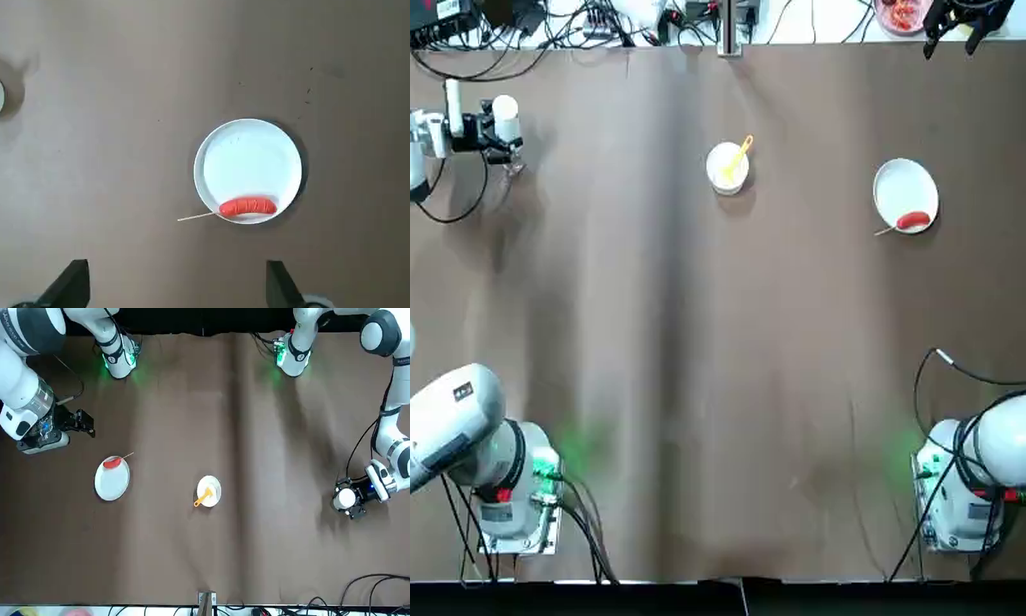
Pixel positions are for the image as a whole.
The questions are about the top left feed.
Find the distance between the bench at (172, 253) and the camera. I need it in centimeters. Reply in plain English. Measured from the camera, the bench at (172, 253) is 56.3 cm away.
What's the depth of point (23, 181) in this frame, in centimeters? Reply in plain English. Point (23, 181) has a depth from the camera of 56.2 cm.
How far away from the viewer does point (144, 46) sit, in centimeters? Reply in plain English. Along the camera's viewing axis, point (144, 46) is 52.1 cm out.
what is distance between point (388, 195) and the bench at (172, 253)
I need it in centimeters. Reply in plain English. The estimated distance from the bench at (172, 253) to point (388, 195) is 39.9 cm.
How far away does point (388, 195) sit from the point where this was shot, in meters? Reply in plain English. Measured from the camera, point (388, 195) is 0.528 m away.
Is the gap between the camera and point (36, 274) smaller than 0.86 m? yes
